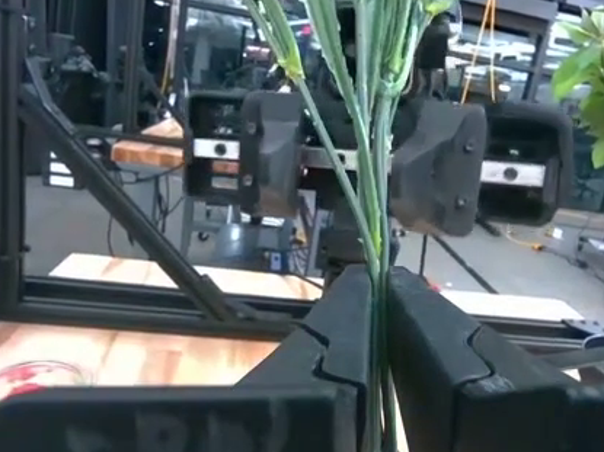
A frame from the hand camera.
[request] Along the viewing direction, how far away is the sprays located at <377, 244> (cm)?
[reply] 10.9 cm from the camera.
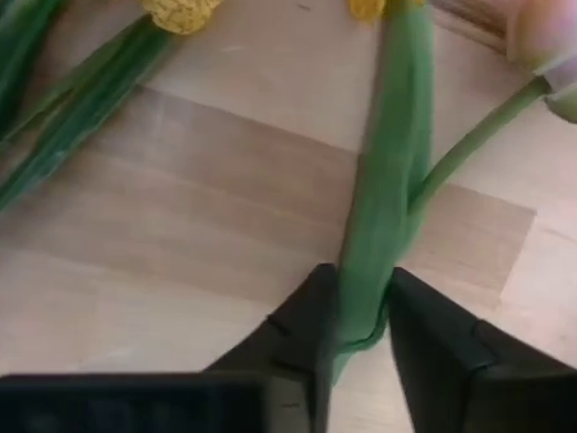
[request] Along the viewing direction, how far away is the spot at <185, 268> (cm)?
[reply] 11.2 cm from the camera.
